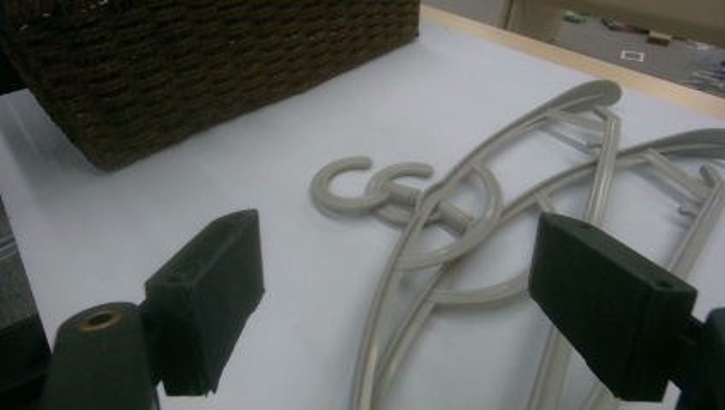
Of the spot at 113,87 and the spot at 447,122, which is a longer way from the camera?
The spot at 447,122
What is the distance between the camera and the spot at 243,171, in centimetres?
29.0 cm
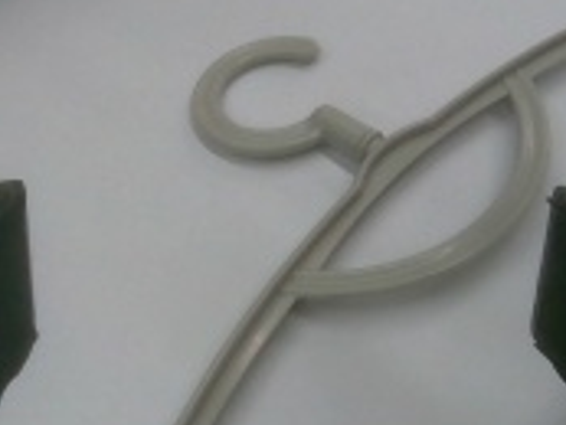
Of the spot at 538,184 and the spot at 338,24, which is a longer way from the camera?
The spot at 338,24
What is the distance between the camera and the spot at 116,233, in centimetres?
24.4 cm
